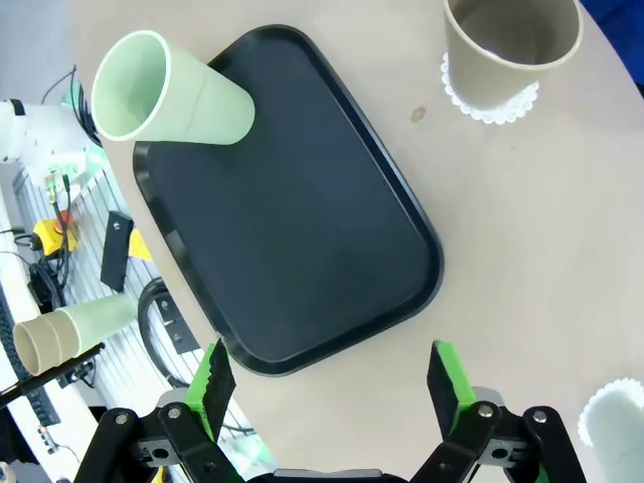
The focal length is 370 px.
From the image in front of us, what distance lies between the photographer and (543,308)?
31.6cm

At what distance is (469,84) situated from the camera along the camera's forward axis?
24.1cm

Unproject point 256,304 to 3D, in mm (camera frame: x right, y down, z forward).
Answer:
(-77, 58, 390)

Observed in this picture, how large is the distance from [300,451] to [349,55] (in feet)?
1.514

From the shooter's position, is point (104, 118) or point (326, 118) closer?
point (104, 118)

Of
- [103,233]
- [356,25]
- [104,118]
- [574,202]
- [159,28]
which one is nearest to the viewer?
[104,118]

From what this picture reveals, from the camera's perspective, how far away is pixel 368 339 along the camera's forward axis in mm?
370

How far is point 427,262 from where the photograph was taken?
1.106 feet

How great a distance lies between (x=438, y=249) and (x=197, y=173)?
26.8 cm

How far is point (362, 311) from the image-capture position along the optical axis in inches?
14.17

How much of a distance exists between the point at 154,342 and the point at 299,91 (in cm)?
54.2

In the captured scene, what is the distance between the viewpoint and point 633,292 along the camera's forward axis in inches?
11.18

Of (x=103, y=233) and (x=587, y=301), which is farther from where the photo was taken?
(x=103, y=233)

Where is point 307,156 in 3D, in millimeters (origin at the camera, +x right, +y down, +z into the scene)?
(-19, -93, 349)

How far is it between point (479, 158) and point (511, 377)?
22.6cm

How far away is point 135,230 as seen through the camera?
0.584 metres

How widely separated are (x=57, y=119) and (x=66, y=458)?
85.8 centimetres

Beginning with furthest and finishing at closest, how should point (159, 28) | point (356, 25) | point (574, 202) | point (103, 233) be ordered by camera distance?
point (103, 233) > point (159, 28) > point (356, 25) > point (574, 202)

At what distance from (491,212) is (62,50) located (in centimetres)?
98.9

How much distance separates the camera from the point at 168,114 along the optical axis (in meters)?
0.231

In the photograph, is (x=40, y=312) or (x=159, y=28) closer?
(x=159, y=28)

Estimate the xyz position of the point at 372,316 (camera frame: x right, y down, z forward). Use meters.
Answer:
(0.045, 0.065, 0.359)

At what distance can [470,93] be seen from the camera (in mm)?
262
